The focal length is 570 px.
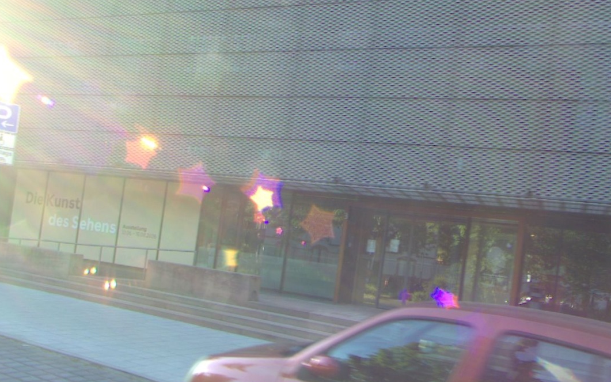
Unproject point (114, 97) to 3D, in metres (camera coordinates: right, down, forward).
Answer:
(-5.53, -2.57, 17.19)

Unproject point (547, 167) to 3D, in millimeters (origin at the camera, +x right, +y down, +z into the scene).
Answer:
(5099, -477, 11884)

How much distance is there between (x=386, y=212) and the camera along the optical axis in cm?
1401

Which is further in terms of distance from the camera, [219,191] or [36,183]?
[36,183]

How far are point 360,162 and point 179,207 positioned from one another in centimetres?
587

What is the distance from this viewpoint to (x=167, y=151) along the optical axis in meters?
16.0

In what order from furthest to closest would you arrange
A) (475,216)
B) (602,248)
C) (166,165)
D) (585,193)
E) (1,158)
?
1. (602,248)
2. (166,165)
3. (475,216)
4. (585,193)
5. (1,158)

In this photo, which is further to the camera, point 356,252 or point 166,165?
point 166,165

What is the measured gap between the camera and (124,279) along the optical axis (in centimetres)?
1456

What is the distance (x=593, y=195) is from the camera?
11.4 m

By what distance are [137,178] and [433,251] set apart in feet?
42.0

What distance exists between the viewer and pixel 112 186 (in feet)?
58.5

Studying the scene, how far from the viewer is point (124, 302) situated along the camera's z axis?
1205 cm

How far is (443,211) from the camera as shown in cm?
1263

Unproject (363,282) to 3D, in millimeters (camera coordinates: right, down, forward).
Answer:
(1571, 2357, 15056)

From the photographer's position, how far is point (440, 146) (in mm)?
12920

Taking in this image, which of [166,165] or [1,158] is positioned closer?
[1,158]

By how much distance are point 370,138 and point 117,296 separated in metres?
6.74

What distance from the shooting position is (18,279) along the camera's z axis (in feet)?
46.7

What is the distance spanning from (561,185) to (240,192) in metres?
8.20

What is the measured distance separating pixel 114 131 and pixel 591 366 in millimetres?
16159

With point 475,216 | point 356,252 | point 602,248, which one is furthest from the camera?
point 602,248

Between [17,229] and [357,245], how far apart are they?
11965 millimetres
